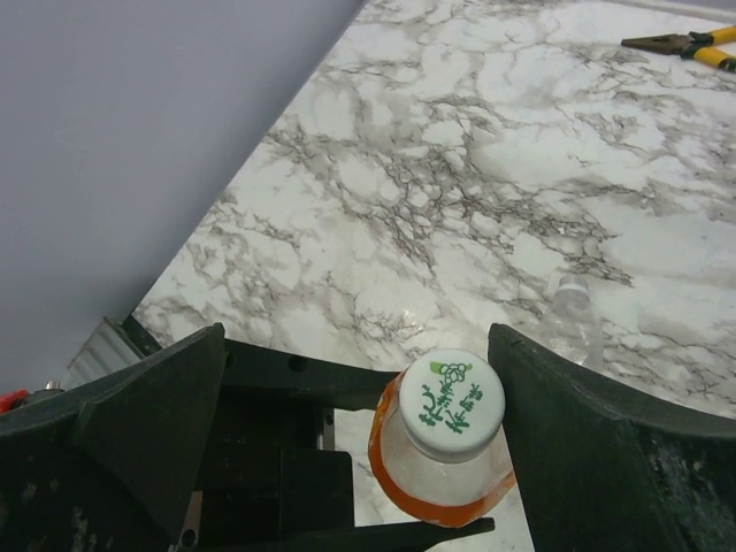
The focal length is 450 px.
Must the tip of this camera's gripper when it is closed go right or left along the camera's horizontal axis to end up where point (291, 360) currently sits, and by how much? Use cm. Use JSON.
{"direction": "left", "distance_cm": 3.1}

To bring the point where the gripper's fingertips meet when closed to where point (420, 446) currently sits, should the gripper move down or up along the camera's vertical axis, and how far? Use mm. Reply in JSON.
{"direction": "down", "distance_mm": 28}

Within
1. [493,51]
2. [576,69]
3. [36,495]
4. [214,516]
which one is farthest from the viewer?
[493,51]

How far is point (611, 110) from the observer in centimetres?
51.8

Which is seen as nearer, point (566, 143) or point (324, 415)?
point (324, 415)

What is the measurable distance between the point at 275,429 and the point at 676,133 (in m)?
0.52

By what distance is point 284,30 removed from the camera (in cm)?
69.5

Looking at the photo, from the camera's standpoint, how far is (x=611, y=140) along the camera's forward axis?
0.51 m

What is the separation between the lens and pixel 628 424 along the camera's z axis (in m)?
0.07

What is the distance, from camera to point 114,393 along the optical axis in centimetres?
8.9

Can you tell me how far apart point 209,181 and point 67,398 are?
0.68 m

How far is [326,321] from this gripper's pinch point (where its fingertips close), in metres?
0.41

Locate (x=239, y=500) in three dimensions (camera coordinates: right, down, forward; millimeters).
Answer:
(-57, 96, 194)

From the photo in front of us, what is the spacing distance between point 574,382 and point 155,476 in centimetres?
9.5

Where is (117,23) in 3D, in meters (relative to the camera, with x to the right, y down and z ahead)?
(-0.299, -0.301, 0.525)

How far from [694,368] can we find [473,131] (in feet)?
1.18

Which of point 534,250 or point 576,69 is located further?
point 576,69

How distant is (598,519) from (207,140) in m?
0.71

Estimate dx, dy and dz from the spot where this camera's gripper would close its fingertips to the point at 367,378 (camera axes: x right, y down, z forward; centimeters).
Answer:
(0.4, 2.7, 6.0)

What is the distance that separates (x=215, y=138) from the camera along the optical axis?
2.262 ft

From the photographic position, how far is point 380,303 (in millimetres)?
539

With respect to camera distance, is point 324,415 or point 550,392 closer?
point 550,392

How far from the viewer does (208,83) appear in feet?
2.10

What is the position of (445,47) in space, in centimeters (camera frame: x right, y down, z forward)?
(10.6, -33.1, 64.0)

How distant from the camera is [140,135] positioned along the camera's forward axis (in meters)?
0.60

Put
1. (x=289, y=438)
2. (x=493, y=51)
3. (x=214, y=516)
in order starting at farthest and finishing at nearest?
1. (x=493, y=51)
2. (x=289, y=438)
3. (x=214, y=516)

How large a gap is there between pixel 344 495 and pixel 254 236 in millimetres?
474
